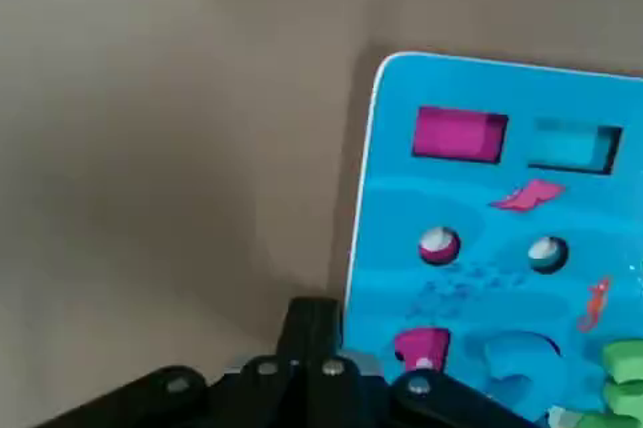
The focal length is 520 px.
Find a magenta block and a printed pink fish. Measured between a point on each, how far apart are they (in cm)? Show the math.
Magenta block: at (464, 135), depth: about 13.9 cm
Printed pink fish: at (538, 191), depth: about 14.2 cm
Difference across the image: about 2.6 cm
Depth difference = 14.2 - 13.9 = 0.3 cm
Total distance = sqrt(difference across the image^2 + depth difference^2) = sqrt(2.6^2 + 0.3^2) = 2.6 cm
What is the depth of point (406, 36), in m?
0.137
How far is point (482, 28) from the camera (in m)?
0.138
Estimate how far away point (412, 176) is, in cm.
13.9
